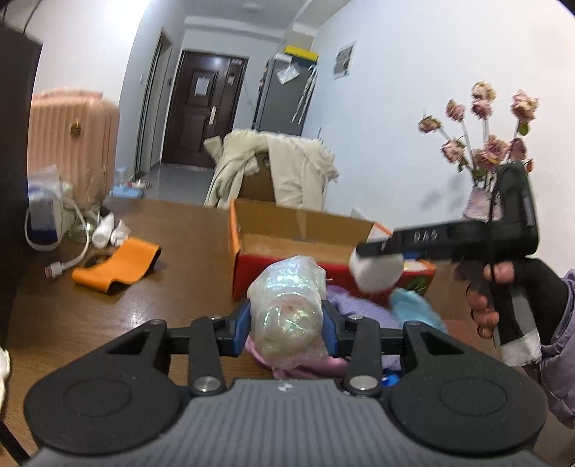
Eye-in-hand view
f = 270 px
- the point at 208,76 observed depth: 3.782 m
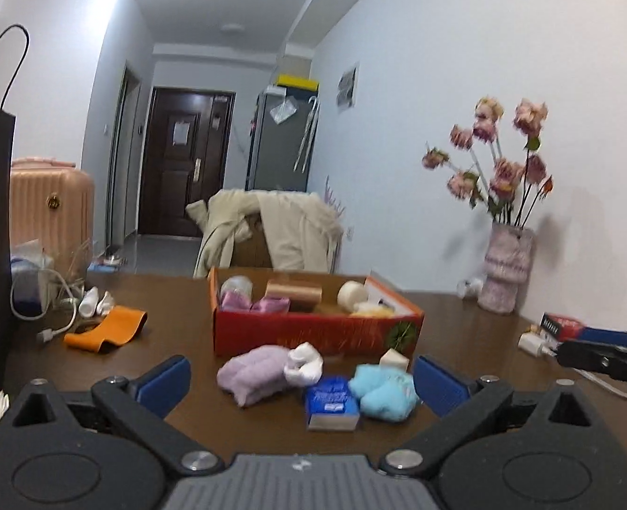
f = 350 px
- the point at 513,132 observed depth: 0.904 m
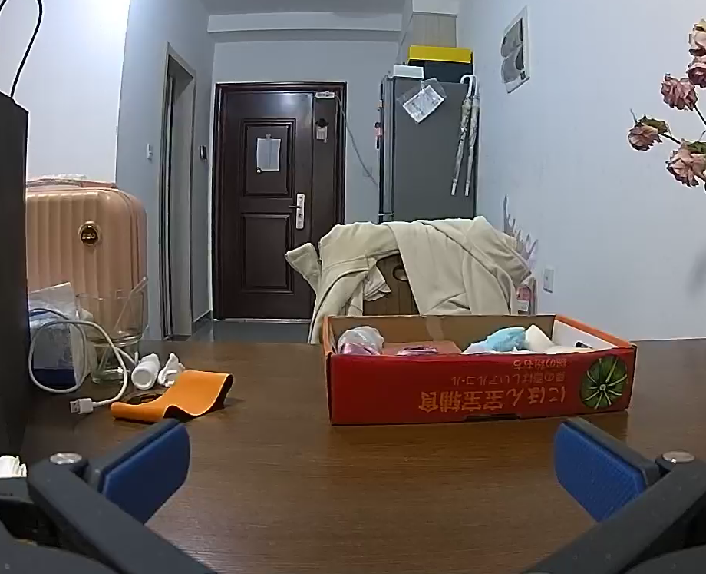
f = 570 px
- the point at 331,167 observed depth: 4.940 m
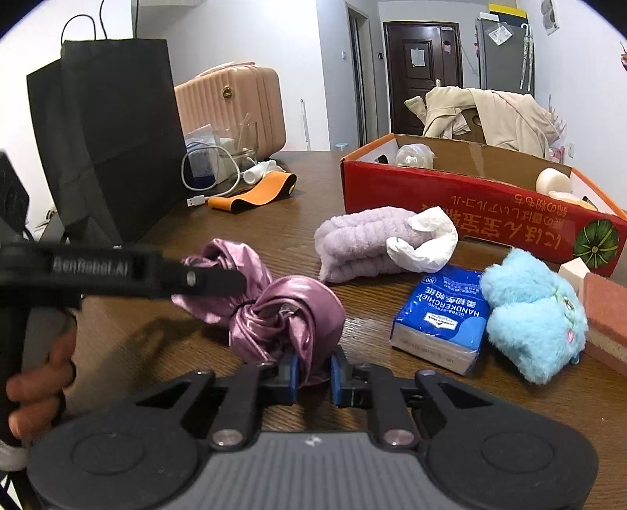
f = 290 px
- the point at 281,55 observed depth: 2.172 m
